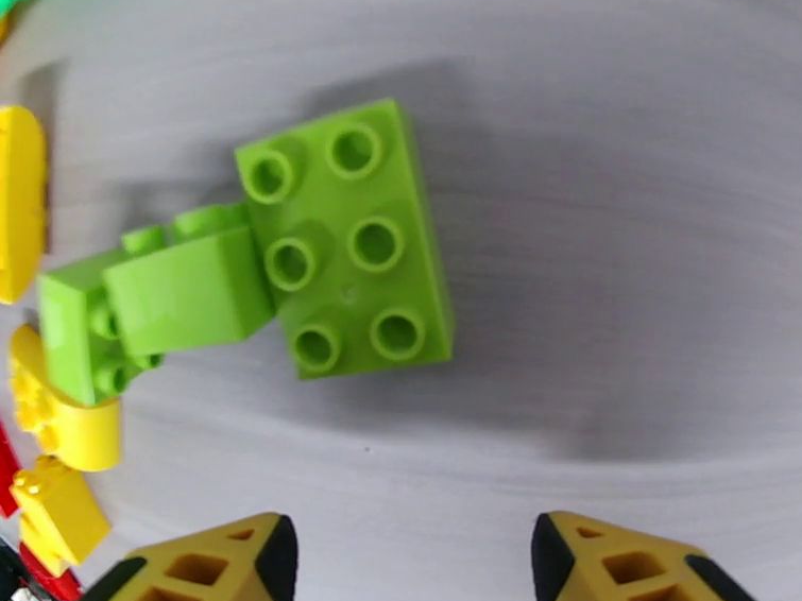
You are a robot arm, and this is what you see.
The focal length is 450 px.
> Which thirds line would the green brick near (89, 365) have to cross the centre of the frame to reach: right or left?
right
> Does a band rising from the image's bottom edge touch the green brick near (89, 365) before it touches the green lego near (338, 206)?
yes
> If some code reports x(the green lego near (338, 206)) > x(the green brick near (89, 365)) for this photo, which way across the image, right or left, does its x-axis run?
right
